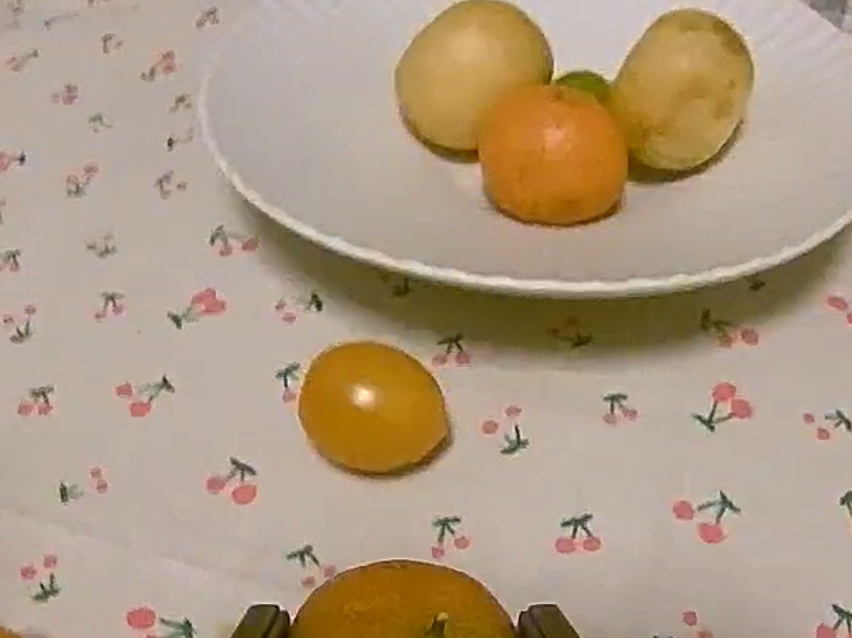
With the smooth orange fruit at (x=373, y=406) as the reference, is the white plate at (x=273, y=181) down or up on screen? up
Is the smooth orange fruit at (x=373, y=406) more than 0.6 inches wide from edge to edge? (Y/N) Y.
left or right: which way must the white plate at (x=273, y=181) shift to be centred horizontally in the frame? right
